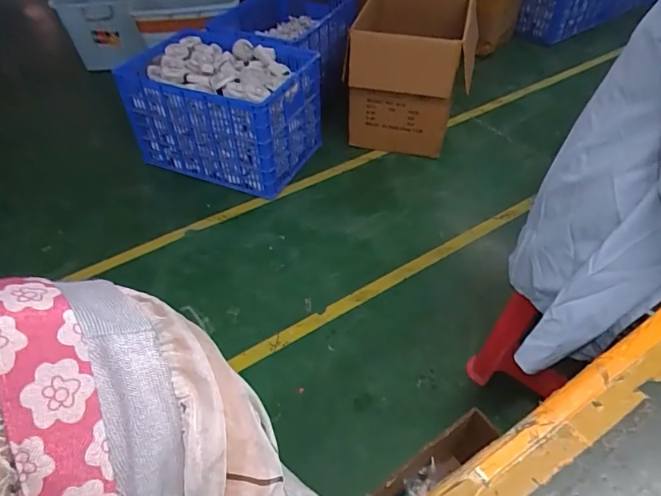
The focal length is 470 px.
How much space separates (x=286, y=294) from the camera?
149.1 cm

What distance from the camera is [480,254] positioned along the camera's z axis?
1.56m

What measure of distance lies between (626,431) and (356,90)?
1644 mm

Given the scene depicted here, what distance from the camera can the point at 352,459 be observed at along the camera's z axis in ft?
3.55

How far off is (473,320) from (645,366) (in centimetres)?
90.6

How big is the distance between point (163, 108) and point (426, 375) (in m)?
1.30

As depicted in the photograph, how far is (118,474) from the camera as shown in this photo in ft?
0.60

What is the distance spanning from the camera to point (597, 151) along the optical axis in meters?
0.74

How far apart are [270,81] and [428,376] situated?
113.7 centimetres

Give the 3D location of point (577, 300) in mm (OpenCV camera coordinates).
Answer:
(396, 84, 747)

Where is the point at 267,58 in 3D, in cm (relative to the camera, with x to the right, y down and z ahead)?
(-24.1, -72.6, 178.8)

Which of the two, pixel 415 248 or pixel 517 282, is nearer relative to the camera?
pixel 517 282

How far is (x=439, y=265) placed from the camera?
1534 mm

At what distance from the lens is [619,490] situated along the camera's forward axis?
0.39 metres

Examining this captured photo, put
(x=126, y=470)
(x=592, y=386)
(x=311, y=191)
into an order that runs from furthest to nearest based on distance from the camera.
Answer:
(x=311, y=191)
(x=592, y=386)
(x=126, y=470)

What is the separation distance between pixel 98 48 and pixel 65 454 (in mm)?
2733

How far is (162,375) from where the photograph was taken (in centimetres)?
19.3

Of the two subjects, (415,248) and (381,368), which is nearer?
(381,368)

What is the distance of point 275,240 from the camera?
1.62m

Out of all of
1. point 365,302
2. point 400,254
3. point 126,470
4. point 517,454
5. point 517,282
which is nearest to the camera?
point 126,470

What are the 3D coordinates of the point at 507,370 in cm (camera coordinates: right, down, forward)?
(44.4, 30.6, 116.8)

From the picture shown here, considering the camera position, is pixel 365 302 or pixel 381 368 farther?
pixel 365 302

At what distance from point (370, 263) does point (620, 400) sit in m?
1.16
